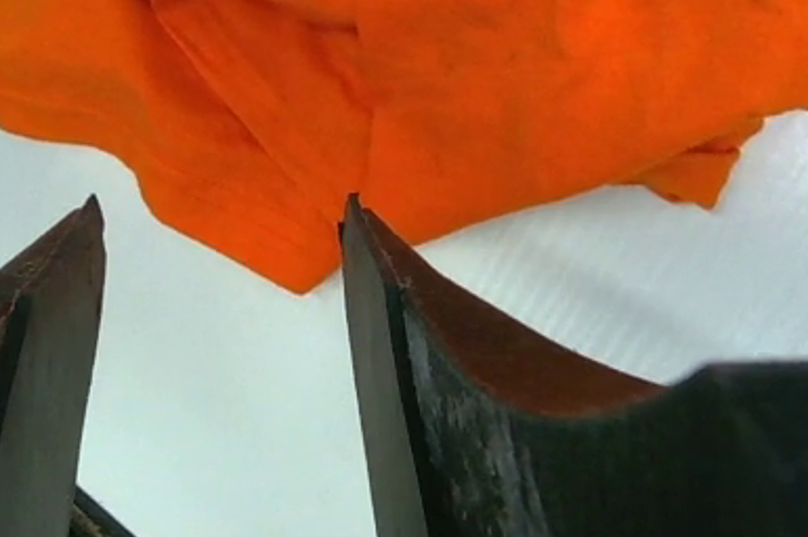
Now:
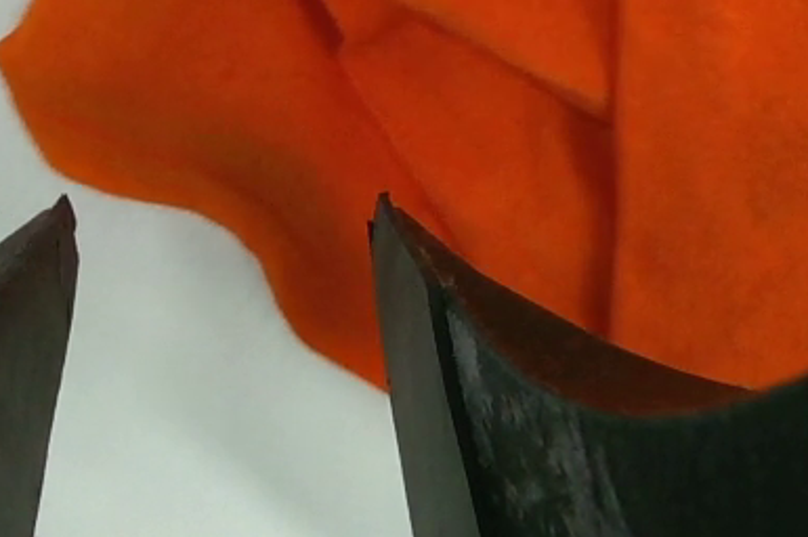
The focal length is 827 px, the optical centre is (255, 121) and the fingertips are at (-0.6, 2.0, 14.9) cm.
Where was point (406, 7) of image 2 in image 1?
out of view
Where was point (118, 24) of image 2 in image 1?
[21, 15]
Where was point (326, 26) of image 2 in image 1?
out of view
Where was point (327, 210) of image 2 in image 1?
[171, 128]
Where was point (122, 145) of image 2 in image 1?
[33, 98]
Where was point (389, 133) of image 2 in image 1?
[197, 61]
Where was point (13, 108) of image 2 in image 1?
out of view
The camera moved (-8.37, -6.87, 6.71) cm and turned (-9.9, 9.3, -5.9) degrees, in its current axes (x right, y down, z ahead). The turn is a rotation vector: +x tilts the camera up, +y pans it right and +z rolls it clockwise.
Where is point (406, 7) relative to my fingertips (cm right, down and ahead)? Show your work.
In image 1: out of view, so can't triangulate
Depth ≈ 16.4 cm
Right of the camera = (x - centre x) · depth / focal length = (406 - 255) · 16.4 / 827 = 3.0 cm
Down from the camera = (y - centre y) · depth / focal length = (7 - 121) · 16.4 / 827 = -2.3 cm
From the fingertips = (right, down, depth) - fingertips = (3.0, -2.3, 16.4) - (-0.6, 2.0, 14.9) = (3.6, -4.3, 1.5) cm
Would the fingertips close on that exact spot? no
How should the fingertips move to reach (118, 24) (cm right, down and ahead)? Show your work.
In image 1: (21, 15)
Lens distortion: small
Corrected for the turn = (21, 15) rotated by (9.9, -9.3, 5.9) degrees = (-125, -181)
Disparity in x = -125 - 118 = -243 px
Pixels from centre = -125 - 255 = -380 px
Depth = (focal length · move right - pixels from centre · move ahead) / disparity = (827 · (-8.37) - (-380) · 6.71) / (-243) = (-6921.99 - (-2549.8)) / (-243) = -4372.19 / (-243) = 18.0 cm
Right of the camera = (x - centre x) · depth / focal length = (118 - 255) · 18.0 / 827 = -3.0 cm
Down from the camera = (y - centre y) · depth / focal length = (24 - 121) · 18.0 / 827 = -2.1 cm
From the fingertips = (right, down, depth) - fingertips = (-3.0, -2.1, 18.0) - (-0.6, 2.0, 14.9) = (-2.4, -4.1, 3.1) cm
Would the fingertips close on that exact spot? no
